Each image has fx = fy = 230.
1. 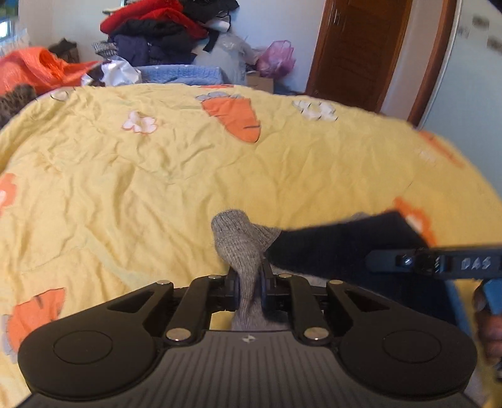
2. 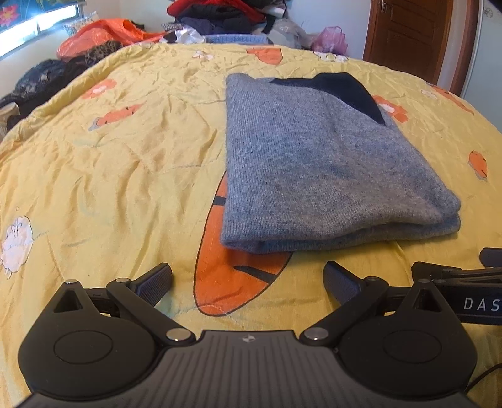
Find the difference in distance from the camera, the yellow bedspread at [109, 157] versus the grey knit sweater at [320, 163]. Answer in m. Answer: 0.052 metres.
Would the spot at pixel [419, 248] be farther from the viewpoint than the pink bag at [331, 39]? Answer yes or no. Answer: No.
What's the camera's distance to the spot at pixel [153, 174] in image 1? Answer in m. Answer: 0.251 metres.
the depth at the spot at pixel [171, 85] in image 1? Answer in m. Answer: 0.458 metres.
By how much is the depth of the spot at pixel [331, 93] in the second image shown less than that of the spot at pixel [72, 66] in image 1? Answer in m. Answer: 0.229 metres.
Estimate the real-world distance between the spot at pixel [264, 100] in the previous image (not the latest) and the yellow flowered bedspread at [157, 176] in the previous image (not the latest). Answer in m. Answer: 0.291 metres.
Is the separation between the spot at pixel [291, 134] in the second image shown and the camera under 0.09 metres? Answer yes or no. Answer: No.
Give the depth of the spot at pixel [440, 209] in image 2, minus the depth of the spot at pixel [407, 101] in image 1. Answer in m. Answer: -1.596 metres.
